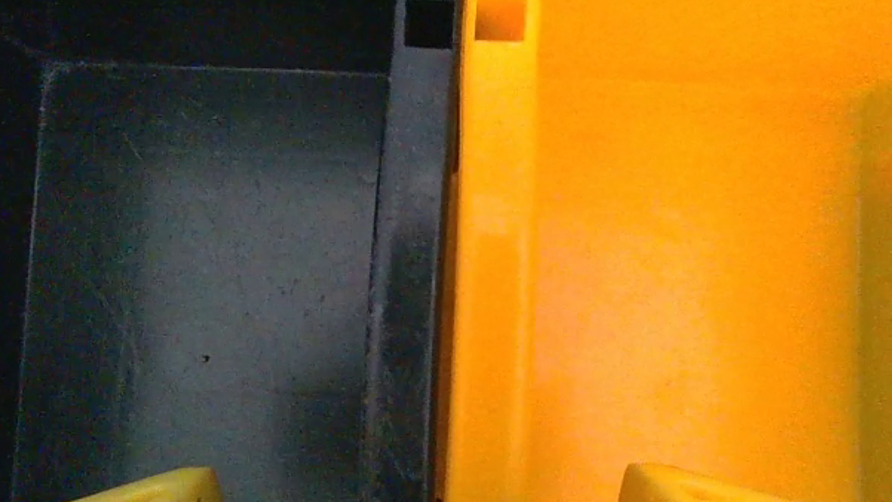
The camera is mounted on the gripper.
> Would you say the yellow-orange bin seen at (684,291) is left or right of the gripper?
Right.
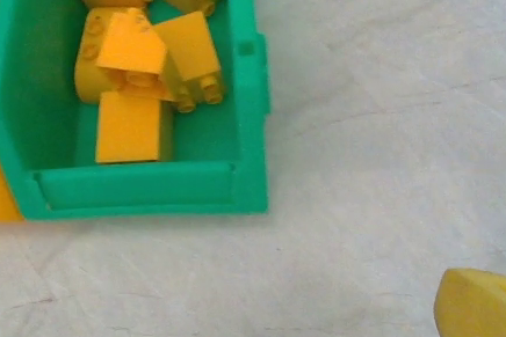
> Would you say the green bin seen at (136,187) is left or right of the gripper?
Left.
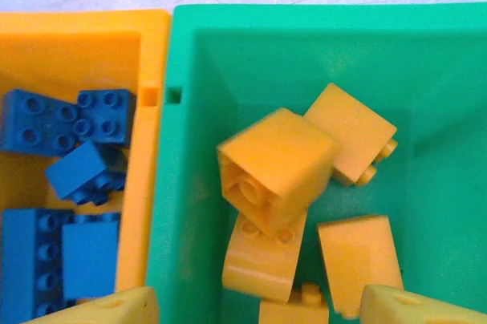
> Would you say the green container seen at (192,151) is left or right of the gripper?
Left.
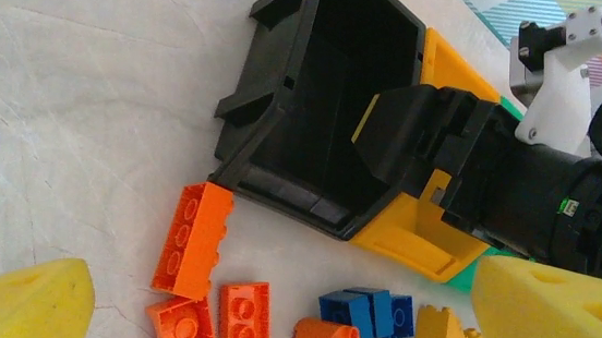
> Would you say the orange brick is left or right of the gripper?
Left.
